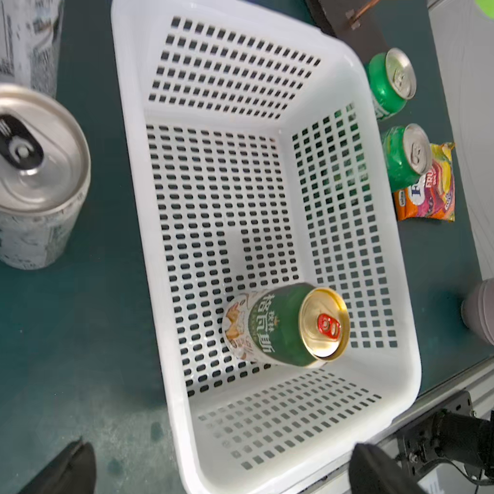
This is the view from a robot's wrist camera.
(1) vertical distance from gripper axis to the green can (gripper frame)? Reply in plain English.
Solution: The up/down offset of the green can from the tool axis, in the gripper's frame, is 108 mm up.
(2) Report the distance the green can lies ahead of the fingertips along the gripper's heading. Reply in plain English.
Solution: The green can lies ahead of the gripper tips, along the gripper axis, by 327 mm.
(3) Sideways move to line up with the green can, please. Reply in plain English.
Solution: Laterally, the green can lies away from the gripper tips by 176 mm right.
